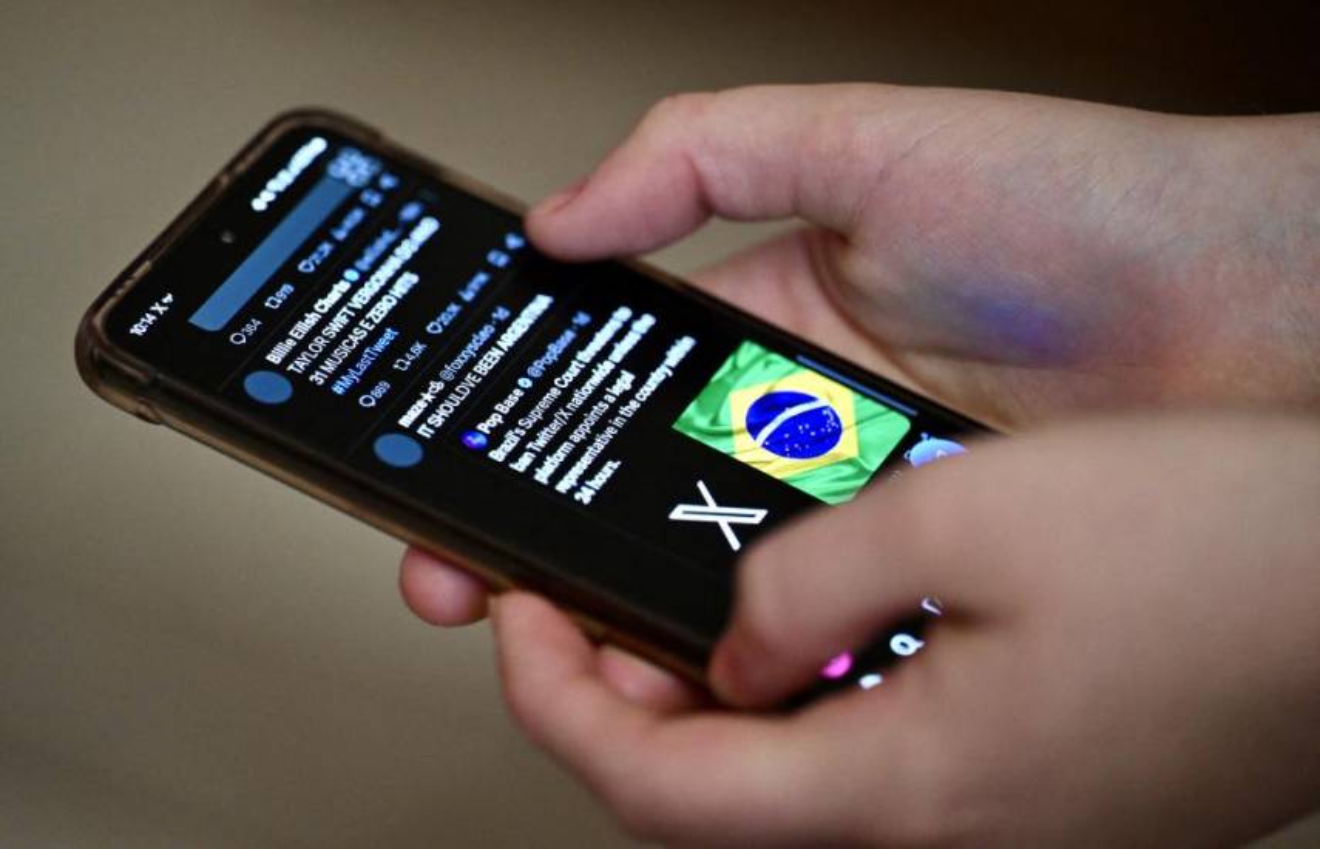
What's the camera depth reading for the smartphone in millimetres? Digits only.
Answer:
387
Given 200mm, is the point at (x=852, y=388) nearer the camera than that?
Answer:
no
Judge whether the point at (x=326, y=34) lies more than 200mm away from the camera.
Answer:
yes
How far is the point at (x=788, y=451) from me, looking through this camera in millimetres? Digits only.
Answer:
388
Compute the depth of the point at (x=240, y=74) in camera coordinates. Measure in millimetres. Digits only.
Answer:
486
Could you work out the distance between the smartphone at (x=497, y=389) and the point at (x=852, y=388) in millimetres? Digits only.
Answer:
55
